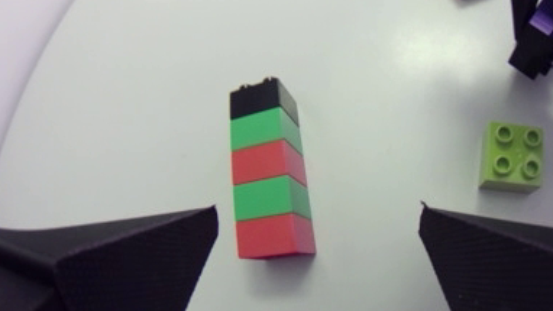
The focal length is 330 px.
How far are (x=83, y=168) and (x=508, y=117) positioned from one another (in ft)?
1.129

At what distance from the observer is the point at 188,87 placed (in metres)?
0.251

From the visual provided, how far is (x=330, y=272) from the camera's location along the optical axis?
168mm

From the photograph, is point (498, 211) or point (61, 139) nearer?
point (498, 211)

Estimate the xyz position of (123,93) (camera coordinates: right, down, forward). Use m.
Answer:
(-0.146, -0.056, 0.285)

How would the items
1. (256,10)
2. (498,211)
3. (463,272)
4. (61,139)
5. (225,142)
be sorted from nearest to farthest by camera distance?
(463,272) < (498,211) < (225,142) < (256,10) < (61,139)

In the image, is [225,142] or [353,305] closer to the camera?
[353,305]

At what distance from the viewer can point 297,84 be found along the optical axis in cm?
21.2

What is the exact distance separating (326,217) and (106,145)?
8.26 inches

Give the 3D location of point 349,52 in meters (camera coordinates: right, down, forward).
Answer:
(0.047, -0.067, 0.205)

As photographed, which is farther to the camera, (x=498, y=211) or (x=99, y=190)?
(x=99, y=190)

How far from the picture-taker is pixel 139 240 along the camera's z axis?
0.224ft

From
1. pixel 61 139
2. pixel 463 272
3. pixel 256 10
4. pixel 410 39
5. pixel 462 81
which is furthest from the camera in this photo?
pixel 61 139

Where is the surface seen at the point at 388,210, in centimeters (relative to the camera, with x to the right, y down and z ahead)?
(5.9, 3.0, 16.7)

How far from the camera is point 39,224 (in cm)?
29.0

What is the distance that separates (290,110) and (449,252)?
0.125 m

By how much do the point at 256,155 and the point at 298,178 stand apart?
0.026 meters

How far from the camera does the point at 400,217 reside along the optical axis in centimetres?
16.3

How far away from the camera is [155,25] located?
0.301m

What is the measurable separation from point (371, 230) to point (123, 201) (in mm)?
189

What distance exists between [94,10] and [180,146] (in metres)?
0.312

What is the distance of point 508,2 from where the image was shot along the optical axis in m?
0.168

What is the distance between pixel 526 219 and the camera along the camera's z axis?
0.438 ft
